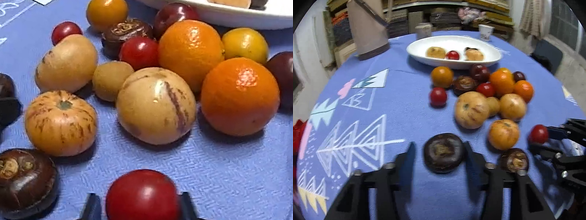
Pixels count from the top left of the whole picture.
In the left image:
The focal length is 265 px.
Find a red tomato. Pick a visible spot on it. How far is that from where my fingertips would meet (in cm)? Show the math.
Where the fingertips would meet: at (139, 209), depth ≈ 12.9 cm
Red tomato: at (142, 204), depth ≈ 10.2 cm
Forward = object depth − fingertip depth = 10.2 − 12.9 = -2.7 cm
Right of the fingertips ≈ 0.1 cm
Down from the fingertips ≈ -1.0 cm
Straight-line distance = √(forward² + right² + down²) = √((-2.7)² + 0.1² + (-1.0)²) = 2.9 cm
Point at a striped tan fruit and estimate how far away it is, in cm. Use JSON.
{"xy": [61, 123], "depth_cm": 12.8}
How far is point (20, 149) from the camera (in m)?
0.129
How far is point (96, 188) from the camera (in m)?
0.137
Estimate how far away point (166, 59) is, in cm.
15.8
